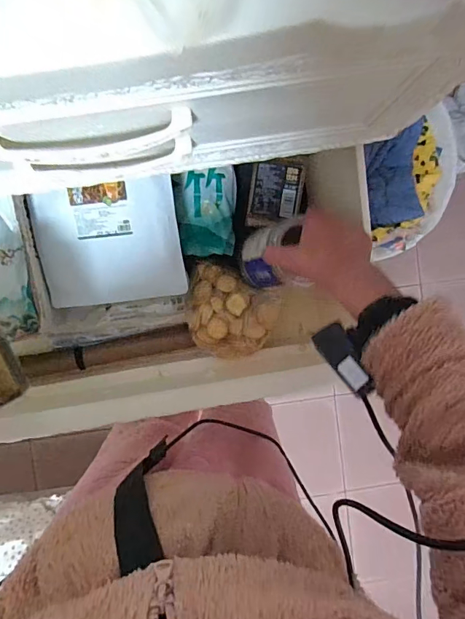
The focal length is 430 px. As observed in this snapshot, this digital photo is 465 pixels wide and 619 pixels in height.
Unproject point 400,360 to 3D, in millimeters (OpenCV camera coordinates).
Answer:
(125, 38, 319)

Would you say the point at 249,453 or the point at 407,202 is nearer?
the point at 249,453

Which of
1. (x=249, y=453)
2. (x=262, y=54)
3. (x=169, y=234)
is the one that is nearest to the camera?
(x=262, y=54)

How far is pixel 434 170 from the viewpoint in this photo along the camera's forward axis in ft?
3.55

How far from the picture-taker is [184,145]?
365mm

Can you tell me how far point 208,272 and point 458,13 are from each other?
0.41 metres

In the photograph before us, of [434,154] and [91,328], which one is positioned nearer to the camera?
[91,328]

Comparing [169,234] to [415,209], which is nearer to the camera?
[169,234]

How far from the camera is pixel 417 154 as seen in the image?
1.08 meters

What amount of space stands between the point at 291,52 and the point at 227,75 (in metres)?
0.04

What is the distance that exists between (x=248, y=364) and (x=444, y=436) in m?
0.34

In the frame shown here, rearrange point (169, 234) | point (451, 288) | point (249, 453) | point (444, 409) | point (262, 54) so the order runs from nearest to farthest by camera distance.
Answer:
1. point (262, 54)
2. point (444, 409)
3. point (169, 234)
4. point (249, 453)
5. point (451, 288)

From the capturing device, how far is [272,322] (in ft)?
1.83

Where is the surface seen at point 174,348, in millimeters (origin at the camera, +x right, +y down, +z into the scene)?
(-85, 57, 627)

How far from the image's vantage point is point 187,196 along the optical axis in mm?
563

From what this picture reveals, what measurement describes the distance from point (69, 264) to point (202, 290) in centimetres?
17.2

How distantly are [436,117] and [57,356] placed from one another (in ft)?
3.34

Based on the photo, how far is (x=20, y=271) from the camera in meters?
0.50

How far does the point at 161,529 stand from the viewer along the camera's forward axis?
0.33m

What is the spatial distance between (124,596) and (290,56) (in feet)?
1.03

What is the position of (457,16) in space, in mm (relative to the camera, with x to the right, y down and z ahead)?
(121, -158, 231)

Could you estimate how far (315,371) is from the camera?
48.8 centimetres

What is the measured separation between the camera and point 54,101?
259mm
